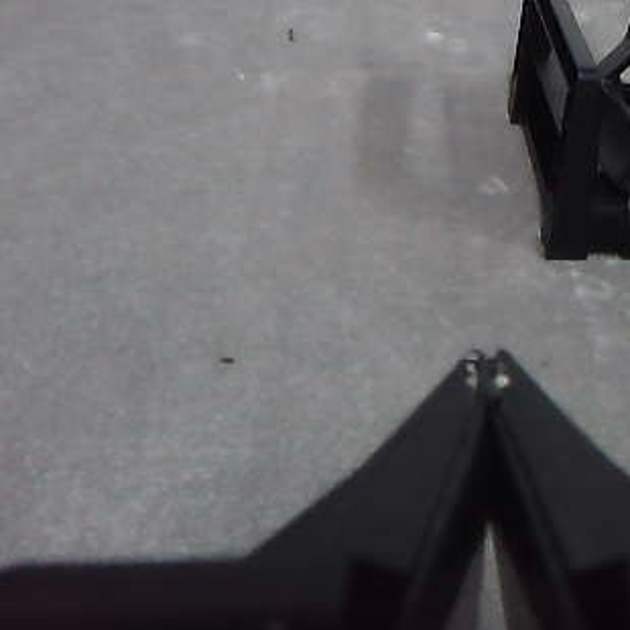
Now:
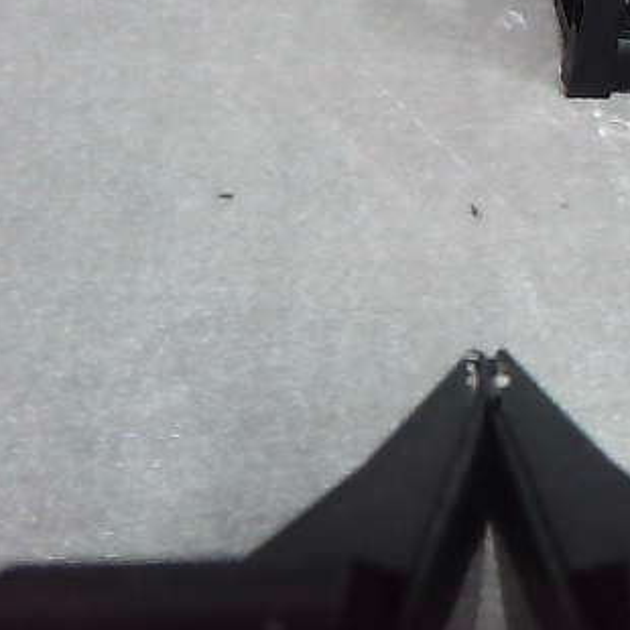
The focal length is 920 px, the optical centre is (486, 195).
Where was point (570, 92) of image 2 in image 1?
[549, 254]
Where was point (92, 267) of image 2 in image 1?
[101, 432]
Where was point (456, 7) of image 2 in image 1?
[443, 175]
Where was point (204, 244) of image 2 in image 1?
[206, 408]
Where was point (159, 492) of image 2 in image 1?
out of view
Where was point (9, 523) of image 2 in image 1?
out of view
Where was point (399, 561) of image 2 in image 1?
on the gripper
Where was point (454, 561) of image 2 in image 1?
on the gripper
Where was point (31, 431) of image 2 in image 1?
hidden
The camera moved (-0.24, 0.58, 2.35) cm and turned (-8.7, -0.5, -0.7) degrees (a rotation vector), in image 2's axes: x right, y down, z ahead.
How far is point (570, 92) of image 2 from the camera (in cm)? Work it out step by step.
Same point in image 1: (549, 254)
Lens distortion: small
With the camera's turn undone = (549, 254) rotated by (8.7, 0.5, 0.7) degrees = (557, 115)
Parallax in y = 115 − 92 = 23 px
Pixels from centre = 115 − 195 = -80 px
Depth = (focal length × move down − pixels from centre × move ahead) ÷ parallax = (920 × 0.58 − (-80) × 2.35) ÷ 23 = (533.6 − (-188)) ÷ 23 = 721.6 ÷ 23 = 31.4 cm
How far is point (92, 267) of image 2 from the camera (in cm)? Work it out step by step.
Same point in image 1: (101, 432)
Lens distortion: small
With the camera's turn undone = (101, 432) rotated by (8.7, 0.5, 0.7) degrees = (118, 283)
Parallax in x = 118 − 92 = 26 px
Pixels from centre = 118 − 486 = -368 px
Depth = (focal length × move right − pixels from centre × move ahead) ÷ parallax = (920 × (-0.24) − (-368) × 2.35) ÷ 26 = (-220.8 − (-864.8)) ÷ 26 = 644 ÷ 26 = 24.8 cm
